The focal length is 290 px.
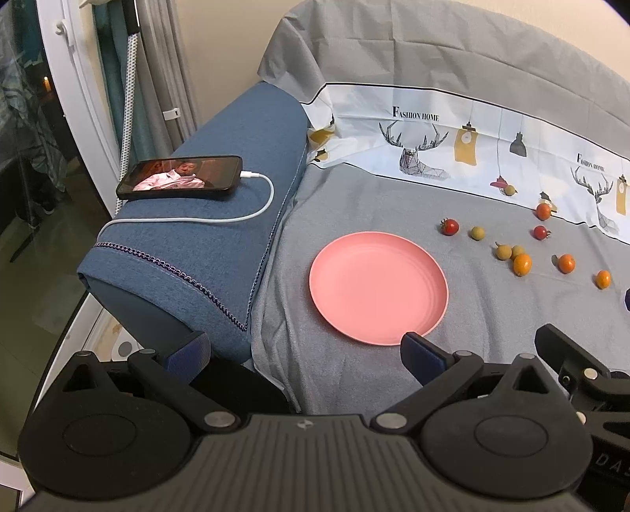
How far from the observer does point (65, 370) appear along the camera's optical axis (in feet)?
0.219

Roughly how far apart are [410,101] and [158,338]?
2.412 ft

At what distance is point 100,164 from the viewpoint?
2.714ft

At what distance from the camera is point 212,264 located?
0.957 ft

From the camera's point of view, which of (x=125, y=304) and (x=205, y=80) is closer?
(x=125, y=304)

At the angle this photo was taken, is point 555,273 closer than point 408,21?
Yes

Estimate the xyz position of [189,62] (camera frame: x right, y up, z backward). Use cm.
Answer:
(-43.0, 73.2, -81.3)

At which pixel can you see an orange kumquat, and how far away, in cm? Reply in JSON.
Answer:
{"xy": [522, 264], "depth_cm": 41.2}

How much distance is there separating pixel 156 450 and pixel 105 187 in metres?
1.156

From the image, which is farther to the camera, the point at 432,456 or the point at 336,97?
the point at 336,97

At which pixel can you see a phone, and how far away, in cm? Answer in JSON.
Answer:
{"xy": [179, 182], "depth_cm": 32.1}

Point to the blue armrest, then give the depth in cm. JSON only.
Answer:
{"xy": [197, 253], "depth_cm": 28.5}

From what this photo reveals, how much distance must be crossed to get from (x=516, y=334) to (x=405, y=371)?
0.192 meters

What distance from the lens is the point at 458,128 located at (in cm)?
62.9

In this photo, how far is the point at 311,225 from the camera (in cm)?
49.0

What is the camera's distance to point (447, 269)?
443mm

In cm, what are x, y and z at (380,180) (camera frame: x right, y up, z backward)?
(16.0, 18.1, -60.7)

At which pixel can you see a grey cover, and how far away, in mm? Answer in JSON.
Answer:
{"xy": [354, 197], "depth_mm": 560}

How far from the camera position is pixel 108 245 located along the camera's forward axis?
10.39 inches

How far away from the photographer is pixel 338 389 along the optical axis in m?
0.330

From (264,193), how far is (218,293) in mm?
153
